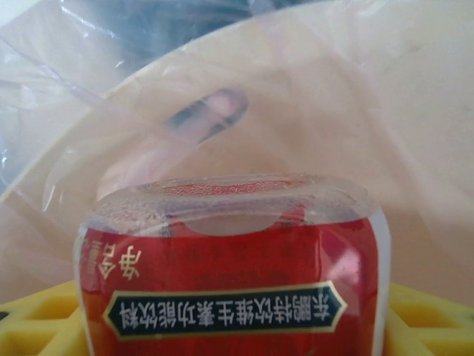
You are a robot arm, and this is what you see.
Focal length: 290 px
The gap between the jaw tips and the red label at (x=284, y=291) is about 1.7 in.
